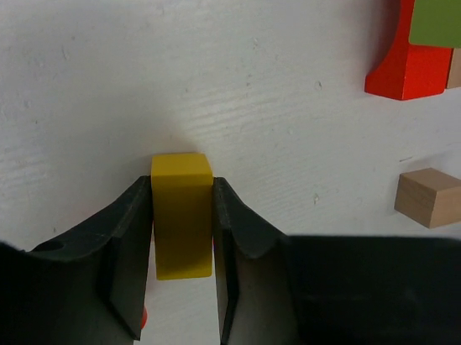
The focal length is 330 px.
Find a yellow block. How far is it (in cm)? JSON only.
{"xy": [181, 176], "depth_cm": 13.1}
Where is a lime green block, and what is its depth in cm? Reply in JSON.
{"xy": [436, 26], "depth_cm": 14.1}
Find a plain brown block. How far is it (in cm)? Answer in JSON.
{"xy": [428, 197], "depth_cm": 20.0}
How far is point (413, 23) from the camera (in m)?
0.149
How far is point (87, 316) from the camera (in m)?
0.063
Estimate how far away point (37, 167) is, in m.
0.149
